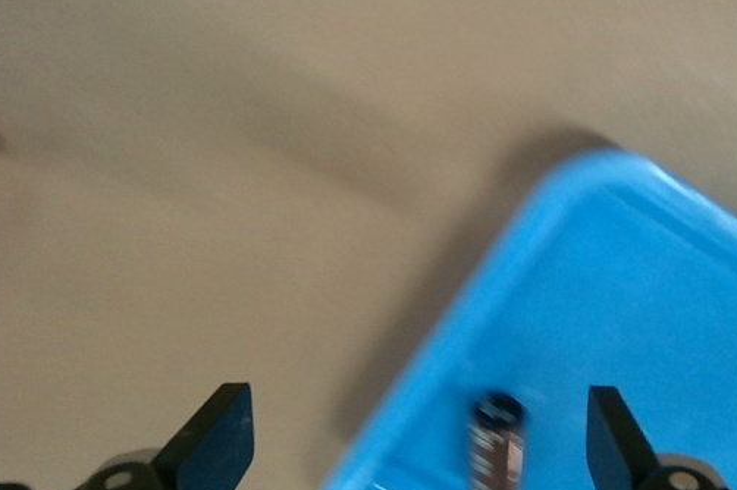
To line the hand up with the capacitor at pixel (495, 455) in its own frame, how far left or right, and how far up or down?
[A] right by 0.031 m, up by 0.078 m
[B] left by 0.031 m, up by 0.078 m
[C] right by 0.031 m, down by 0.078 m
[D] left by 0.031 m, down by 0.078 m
[C] right by 0.031 m, down by 0.078 m

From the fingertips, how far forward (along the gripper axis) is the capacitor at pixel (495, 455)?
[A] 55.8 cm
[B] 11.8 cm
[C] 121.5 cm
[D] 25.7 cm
[B] 11.8 cm

